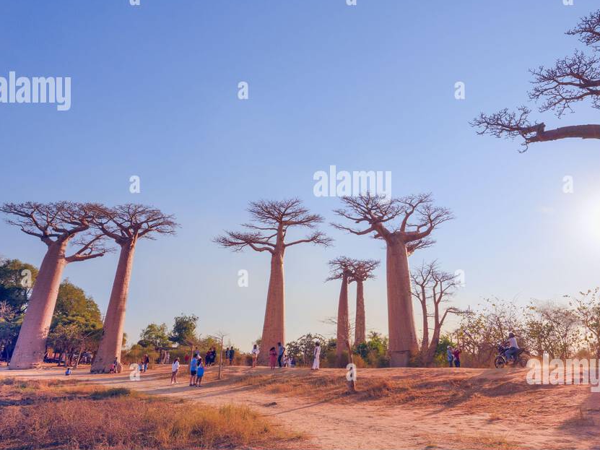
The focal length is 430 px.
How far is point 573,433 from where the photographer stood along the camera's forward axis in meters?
6.21

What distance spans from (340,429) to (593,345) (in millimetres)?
13270

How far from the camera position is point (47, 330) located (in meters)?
32.5

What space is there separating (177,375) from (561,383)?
64.8 ft

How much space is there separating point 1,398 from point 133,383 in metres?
8.05

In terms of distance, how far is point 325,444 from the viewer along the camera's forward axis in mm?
6402

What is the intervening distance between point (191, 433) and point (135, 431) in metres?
0.87

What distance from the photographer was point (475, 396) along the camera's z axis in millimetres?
10575

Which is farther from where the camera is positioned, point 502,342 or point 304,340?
point 304,340

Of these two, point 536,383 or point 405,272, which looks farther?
point 405,272

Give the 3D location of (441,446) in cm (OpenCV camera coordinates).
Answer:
(191, 297, 565)

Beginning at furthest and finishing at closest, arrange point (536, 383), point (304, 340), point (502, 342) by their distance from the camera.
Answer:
point (304, 340) > point (502, 342) > point (536, 383)

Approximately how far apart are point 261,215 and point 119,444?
84.3ft

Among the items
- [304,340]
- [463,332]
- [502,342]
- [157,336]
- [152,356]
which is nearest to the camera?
[502,342]

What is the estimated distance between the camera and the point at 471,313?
23.1m

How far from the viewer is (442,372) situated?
1467 cm

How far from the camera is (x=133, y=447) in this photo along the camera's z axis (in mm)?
6077

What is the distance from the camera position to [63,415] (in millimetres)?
8752

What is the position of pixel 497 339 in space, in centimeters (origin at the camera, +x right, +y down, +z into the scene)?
(967, 562, 2021)

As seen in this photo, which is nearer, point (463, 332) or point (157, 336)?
point (463, 332)

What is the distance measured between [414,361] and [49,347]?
29.9 m

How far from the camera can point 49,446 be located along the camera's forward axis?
6564 mm

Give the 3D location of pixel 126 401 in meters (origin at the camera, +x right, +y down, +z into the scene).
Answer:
(-4.44, 4.62, 12.05)
